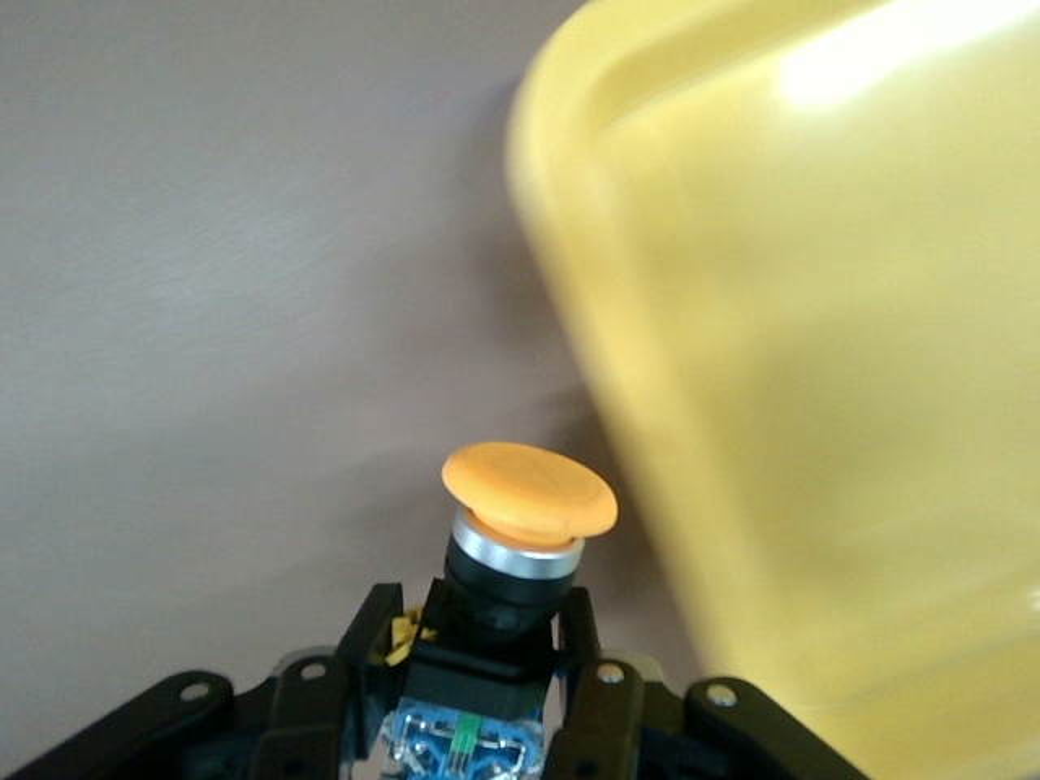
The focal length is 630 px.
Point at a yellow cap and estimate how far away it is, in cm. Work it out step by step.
Location: (537, 496)
Edges: (443, 467), (613, 524)
Size in pixels = sqrt((613 - 443)^2 + (524 - 467)^2) = 179 px
Real size: about 3.8 cm
Distance from the camera = focal length * real size / size in pixels = 630 * 3.8 / 179 = 13.4 cm
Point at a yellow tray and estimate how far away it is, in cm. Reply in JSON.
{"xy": [777, 199], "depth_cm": 18.6}
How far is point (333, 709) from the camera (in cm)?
10.6
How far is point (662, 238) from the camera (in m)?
0.19
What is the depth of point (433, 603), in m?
0.14
